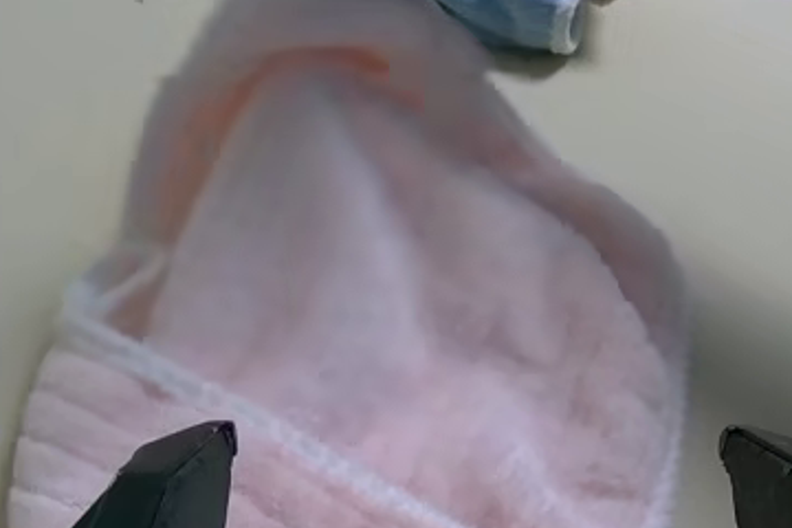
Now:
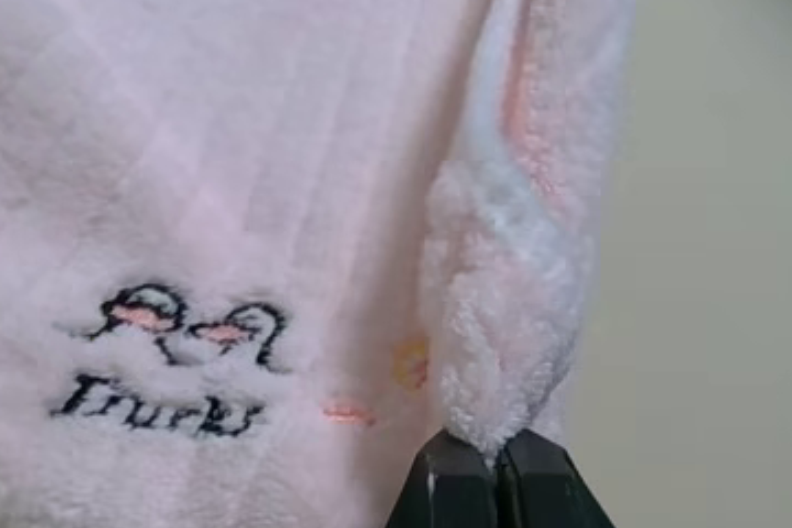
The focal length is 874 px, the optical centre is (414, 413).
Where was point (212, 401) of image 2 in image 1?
out of view
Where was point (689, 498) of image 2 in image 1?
out of view
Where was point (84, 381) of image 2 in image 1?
out of view
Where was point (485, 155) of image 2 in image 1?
out of view
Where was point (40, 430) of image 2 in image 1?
out of view
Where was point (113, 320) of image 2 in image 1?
out of view
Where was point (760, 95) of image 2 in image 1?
out of view
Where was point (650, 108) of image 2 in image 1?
out of view
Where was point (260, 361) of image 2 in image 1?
out of view
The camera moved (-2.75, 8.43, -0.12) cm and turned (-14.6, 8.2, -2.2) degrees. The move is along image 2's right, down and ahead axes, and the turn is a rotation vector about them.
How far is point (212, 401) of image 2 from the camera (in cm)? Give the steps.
In image 1: out of view, so can't triangulate
Estimated depth ≈ 14.3 cm
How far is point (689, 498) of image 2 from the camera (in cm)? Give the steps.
In image 1: out of view, so can't triangulate
Estimated depth ≈ 18.6 cm
